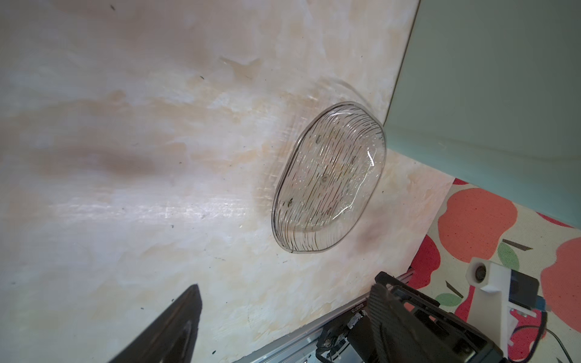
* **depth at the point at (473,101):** 17.1 centimetres
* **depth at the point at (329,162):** 21.2 centimetres
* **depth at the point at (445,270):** 57.0 centimetres
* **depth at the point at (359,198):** 27.6 centimetres
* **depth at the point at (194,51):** 11.4 centimetres
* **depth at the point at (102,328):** 14.1 centimetres
